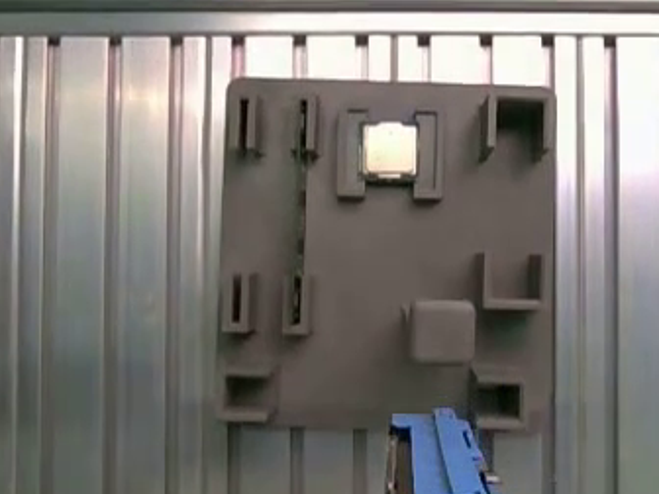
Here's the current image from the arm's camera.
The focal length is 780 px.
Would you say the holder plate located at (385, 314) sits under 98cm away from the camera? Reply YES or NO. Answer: YES
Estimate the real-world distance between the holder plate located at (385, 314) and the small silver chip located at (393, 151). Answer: approximately 10.0cm
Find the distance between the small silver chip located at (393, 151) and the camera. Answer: approximately 47.2cm
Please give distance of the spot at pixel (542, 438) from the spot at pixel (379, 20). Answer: approximately 28.4cm
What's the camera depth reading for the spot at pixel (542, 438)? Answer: approximately 47.6cm
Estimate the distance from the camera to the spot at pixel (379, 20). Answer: approximately 49.5cm
